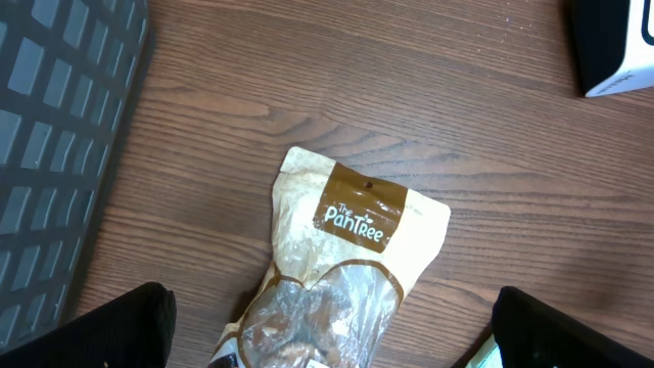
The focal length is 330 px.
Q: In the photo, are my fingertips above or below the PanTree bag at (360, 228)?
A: below
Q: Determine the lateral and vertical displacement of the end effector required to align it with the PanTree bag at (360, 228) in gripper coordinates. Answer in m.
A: right 0.03 m and down 0.08 m
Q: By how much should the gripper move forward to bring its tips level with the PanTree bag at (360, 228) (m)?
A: around 0.16 m
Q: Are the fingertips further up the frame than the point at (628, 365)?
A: yes
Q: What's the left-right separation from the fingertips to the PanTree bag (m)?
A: right 0.03 m
